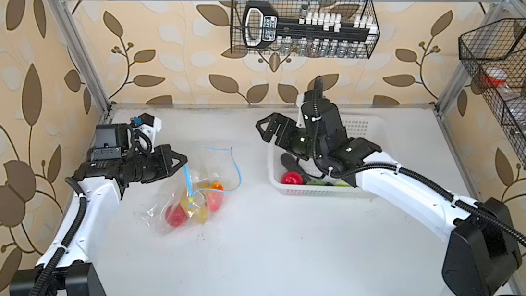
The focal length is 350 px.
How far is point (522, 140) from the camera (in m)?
0.652
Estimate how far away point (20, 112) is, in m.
0.836
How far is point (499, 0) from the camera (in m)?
0.930
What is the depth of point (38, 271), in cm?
43.3
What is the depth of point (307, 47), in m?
0.890
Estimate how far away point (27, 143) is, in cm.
86.3
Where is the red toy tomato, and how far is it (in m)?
(292, 178), 0.966 m
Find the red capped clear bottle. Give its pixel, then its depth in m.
(495, 77), 0.821 m
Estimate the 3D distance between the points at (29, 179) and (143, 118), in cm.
36.6
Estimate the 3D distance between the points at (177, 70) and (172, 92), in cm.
10.4
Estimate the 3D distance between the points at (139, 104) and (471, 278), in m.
1.099
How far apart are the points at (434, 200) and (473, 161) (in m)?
0.753
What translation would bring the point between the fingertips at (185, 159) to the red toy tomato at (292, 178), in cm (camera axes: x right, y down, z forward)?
26.7, 5.7, 12.9
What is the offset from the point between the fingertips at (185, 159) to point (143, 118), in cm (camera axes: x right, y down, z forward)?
-8.0, -9.3, -6.7
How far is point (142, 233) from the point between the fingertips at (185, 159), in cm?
24.3
